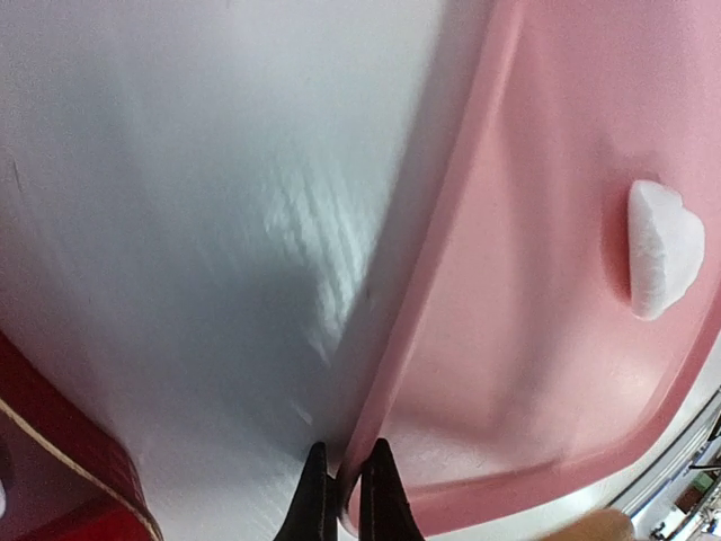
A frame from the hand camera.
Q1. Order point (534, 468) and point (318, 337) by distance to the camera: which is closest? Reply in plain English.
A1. Point (318, 337) is nearer the lens.

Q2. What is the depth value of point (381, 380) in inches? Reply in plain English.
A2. It's roughly 3.6in from the lens.

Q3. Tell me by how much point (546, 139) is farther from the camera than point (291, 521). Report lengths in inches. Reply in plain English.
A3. About 1.0in further away.

